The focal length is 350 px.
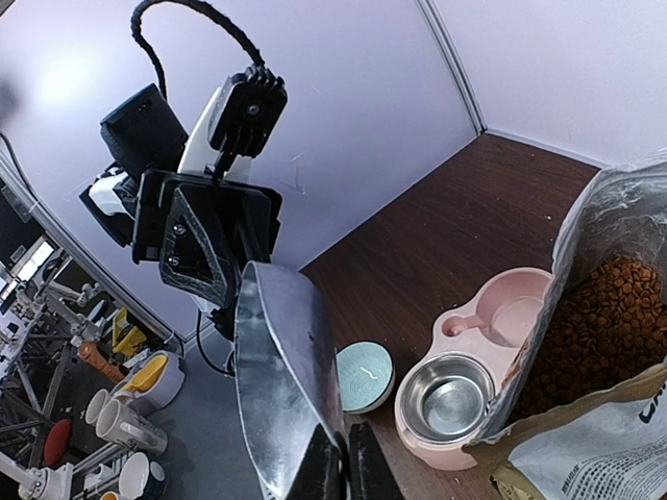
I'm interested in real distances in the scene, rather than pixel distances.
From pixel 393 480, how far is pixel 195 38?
0.78m

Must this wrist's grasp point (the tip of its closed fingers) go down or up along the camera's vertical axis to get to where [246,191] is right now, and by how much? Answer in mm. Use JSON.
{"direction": "up", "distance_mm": 91}

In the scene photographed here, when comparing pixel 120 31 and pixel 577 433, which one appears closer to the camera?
pixel 577 433

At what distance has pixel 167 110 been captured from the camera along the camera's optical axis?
0.810 feet

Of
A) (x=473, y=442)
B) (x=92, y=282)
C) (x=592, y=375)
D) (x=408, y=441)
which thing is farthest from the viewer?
(x=92, y=282)

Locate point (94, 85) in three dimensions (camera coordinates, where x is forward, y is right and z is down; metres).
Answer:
(0.557, -0.506, -0.336)

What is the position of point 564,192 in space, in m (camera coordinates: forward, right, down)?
(0.571, 0.427, -0.106)

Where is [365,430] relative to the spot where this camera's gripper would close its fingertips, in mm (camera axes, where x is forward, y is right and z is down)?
(-8, 5, -7)

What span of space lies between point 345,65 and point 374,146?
211 millimetres

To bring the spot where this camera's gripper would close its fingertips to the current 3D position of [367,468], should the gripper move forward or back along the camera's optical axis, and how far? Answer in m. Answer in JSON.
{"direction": "back", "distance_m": 0.025}

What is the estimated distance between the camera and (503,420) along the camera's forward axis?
13.2 centimetres

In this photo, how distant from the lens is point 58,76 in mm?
514

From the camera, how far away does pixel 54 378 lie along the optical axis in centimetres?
297.2

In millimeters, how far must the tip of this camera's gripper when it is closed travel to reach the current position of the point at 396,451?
395

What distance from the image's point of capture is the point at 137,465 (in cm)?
52.1

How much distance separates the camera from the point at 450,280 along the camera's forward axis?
58.1 cm

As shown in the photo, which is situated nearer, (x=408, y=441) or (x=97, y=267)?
(x=408, y=441)

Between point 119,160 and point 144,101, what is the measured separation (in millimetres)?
64

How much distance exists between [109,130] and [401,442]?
0.48 metres

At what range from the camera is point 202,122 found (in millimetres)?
206

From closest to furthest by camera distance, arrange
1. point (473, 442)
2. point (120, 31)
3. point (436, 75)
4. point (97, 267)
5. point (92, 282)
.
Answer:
point (473, 442)
point (120, 31)
point (97, 267)
point (436, 75)
point (92, 282)

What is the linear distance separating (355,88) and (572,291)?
671mm

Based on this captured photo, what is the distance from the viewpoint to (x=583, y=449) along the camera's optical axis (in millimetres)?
134

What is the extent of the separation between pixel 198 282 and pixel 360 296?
505mm

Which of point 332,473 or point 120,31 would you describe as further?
point 120,31

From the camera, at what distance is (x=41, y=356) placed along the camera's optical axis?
2966mm

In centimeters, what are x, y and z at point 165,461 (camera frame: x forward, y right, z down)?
(58.6, -36.4, 44.9)
